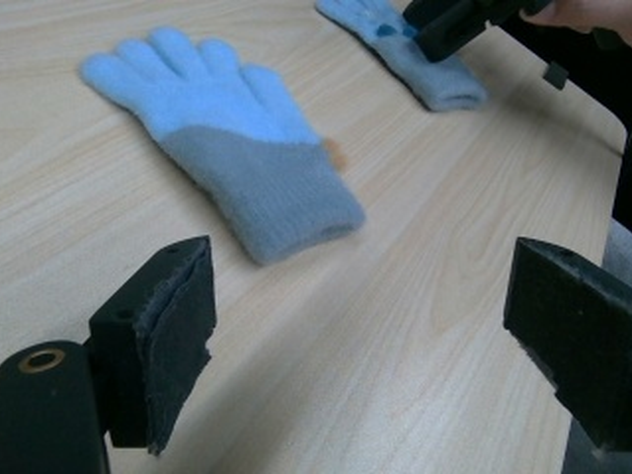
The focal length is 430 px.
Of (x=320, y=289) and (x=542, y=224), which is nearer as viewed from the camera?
(x=320, y=289)

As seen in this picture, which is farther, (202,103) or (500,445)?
(202,103)

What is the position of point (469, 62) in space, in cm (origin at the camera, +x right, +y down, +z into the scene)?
(12.3, -14.0, 34.0)

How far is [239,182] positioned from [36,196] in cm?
6.9

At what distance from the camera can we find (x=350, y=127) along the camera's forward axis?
235 millimetres

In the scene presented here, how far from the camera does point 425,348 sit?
170mm

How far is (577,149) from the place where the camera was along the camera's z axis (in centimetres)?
32.5

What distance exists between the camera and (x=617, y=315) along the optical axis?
0.067 m

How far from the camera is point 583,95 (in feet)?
1.282

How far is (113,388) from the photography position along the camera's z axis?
2.66 inches

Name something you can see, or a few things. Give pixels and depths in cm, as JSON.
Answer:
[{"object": "plain glove", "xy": [232, 139], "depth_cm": 17.6}]

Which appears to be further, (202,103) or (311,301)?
(202,103)

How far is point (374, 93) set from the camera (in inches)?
10.32

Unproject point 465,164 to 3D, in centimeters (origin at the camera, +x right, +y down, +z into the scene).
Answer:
(8.9, -4.3, 25.5)

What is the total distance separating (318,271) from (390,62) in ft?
0.577

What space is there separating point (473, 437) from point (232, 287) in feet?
0.340

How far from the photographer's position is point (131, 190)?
0.533 feet

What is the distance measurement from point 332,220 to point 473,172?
0.125 metres
